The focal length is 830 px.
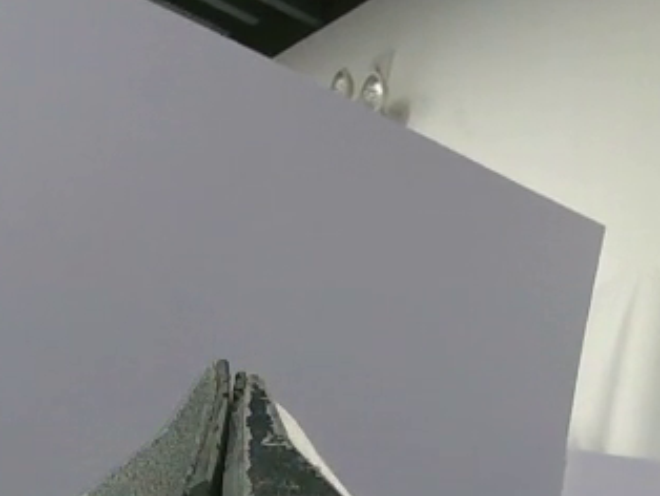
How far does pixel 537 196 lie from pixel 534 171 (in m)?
0.717

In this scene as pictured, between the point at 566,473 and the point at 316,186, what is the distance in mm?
555

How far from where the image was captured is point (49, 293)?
72.6cm

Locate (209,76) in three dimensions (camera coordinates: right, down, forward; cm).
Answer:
(-12.4, -17.3, 84.0)

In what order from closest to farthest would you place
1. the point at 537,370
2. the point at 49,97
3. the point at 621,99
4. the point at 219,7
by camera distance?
the point at 49,97 < the point at 537,370 < the point at 621,99 < the point at 219,7

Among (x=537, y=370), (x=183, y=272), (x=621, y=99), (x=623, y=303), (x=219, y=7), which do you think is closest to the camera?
(x=183, y=272)

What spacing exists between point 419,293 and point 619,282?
2.057 feet

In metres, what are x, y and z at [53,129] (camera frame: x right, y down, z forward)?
(-0.253, -0.108, 0.741)

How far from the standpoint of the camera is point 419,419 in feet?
3.178

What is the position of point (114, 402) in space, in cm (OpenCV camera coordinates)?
(-20.2, 14.5, 75.3)

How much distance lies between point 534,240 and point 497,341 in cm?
15.0

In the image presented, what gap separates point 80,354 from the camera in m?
0.738

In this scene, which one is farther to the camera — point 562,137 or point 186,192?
point 562,137

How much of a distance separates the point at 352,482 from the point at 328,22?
2.678 metres

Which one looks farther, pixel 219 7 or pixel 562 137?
pixel 219 7

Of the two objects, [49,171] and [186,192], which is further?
[186,192]

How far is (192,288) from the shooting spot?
31.86 inches

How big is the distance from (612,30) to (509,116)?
0.289 m

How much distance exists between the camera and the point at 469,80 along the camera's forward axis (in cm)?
219.2

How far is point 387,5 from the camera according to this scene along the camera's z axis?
9.312 ft

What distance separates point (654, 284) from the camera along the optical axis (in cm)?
140.3

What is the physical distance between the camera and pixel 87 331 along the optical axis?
0.743 m

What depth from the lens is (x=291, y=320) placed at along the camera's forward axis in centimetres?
87.5
